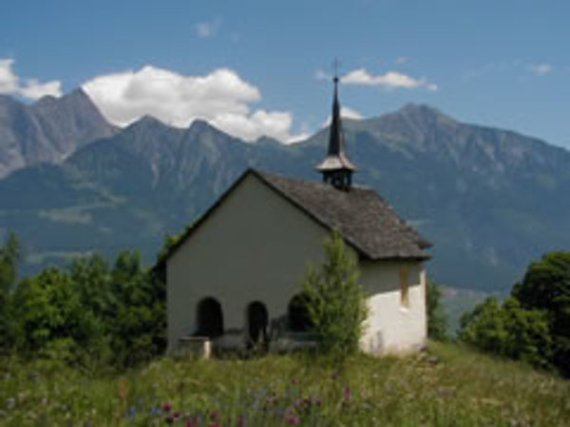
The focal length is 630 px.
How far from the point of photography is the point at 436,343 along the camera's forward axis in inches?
1179

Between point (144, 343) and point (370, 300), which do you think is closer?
point (370, 300)

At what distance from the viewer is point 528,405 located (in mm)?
6758

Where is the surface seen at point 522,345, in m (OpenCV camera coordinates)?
(14.02, 7.81, 37.00)

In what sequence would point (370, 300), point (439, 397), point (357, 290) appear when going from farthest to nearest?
1. point (370, 300)
2. point (357, 290)
3. point (439, 397)

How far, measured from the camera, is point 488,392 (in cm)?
809

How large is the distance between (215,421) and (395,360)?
19.7ft

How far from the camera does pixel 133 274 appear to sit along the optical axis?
47250 mm

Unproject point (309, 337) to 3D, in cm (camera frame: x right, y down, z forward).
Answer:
(90, 462, 2339)

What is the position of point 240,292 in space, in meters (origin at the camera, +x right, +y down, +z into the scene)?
(-1.83, 3.29, 26.03)

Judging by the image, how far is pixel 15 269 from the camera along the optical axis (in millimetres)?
46844

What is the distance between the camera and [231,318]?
86.0ft

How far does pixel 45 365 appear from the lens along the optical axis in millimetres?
7691

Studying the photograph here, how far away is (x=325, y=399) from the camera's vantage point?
5.80m

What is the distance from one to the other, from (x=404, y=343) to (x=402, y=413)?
71.8 feet

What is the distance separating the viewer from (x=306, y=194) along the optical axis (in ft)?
86.6

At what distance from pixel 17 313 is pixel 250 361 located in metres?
36.4

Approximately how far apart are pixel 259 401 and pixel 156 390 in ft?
4.58

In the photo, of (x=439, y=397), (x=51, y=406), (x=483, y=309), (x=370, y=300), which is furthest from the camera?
(x=483, y=309)

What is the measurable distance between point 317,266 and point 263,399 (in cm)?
1835

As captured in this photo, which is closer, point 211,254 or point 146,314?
point 211,254

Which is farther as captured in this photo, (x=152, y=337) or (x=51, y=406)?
(x=152, y=337)

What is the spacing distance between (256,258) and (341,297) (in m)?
7.51
